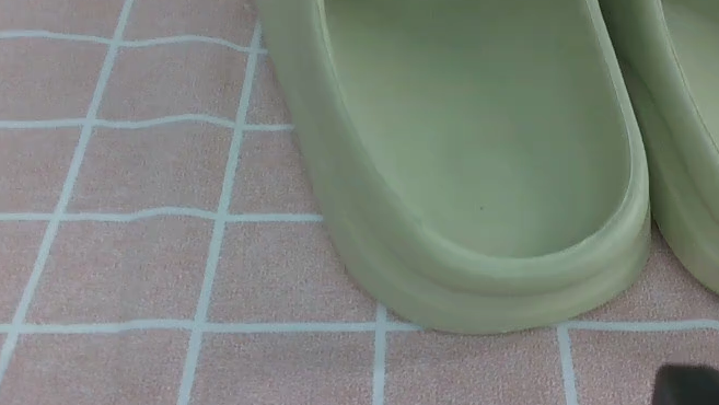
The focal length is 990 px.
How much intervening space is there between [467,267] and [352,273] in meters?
0.039

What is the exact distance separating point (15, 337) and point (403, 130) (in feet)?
0.392

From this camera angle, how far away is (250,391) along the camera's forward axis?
24.9 cm

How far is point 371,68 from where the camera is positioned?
30.7 centimetres

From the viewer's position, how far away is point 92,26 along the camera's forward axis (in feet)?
1.170

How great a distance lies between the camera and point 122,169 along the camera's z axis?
1.006 feet

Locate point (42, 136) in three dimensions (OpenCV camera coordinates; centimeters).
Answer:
(-10.0, -2.1, 31.8)

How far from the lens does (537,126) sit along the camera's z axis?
0.933 feet

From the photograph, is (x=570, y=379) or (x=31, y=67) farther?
(x=31, y=67)

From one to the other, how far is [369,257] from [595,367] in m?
0.065

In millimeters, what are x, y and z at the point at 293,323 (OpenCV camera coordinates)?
(-17, 32, 263)

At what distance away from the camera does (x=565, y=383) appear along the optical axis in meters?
0.247

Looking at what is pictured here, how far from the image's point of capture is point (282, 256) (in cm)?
27.9

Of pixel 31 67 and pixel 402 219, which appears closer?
pixel 402 219

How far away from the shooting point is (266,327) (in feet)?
0.860

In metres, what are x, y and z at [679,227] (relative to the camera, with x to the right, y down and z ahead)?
(0.087, 0.007, 0.264)

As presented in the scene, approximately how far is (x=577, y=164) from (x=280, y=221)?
0.284 feet

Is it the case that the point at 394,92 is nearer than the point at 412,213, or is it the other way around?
the point at 412,213

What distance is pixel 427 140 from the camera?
28.8 centimetres

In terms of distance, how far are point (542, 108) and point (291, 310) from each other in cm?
9.3

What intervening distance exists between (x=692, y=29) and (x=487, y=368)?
0.451ft
